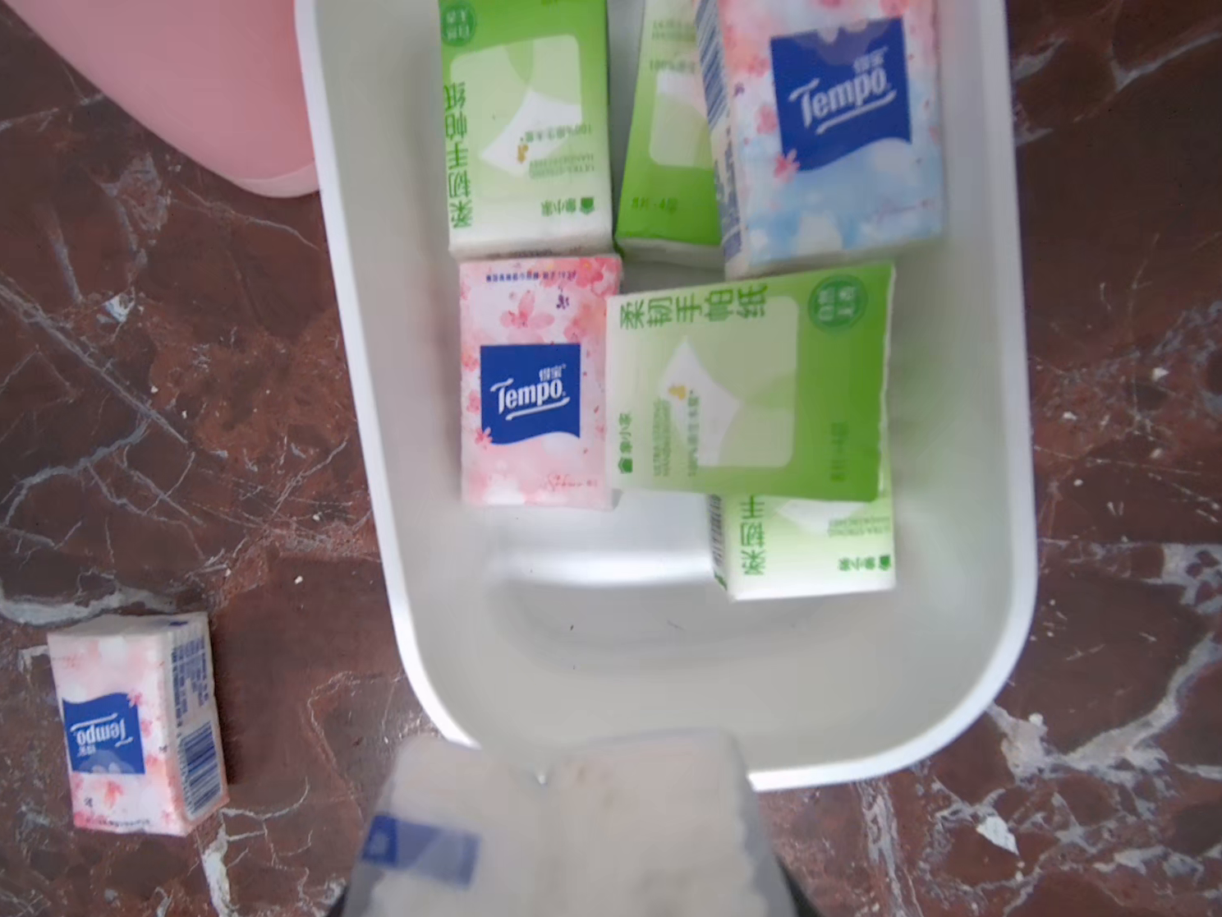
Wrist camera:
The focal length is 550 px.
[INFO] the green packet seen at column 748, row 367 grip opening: 7.1 cm
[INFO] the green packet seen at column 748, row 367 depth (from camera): 14.3 cm
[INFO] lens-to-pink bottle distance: 13.8 cm
